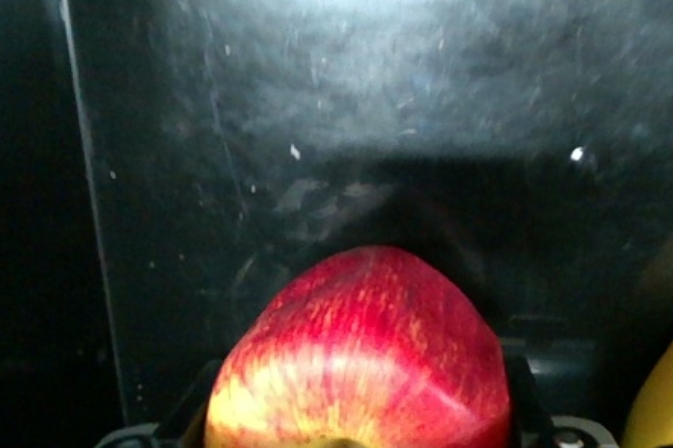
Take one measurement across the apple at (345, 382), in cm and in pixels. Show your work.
Physical span ≈ 6.5 cm
Endpoints: (215, 382), (508, 382)
Span in pixels = 508 - 215 = 293 px
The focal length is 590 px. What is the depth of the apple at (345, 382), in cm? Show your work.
Distance from the camera = focal length × physical span / span in pixels = 590 × 6.5 / 293 = 13.1 cm
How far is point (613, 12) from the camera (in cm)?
16.2
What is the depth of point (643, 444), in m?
0.16
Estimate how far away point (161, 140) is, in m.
0.18
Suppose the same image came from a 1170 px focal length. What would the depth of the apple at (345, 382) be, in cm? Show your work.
Distance from the camera = focal length × physical span / span in pixels = 1170 × 6.5 / 293 = 26.0 cm
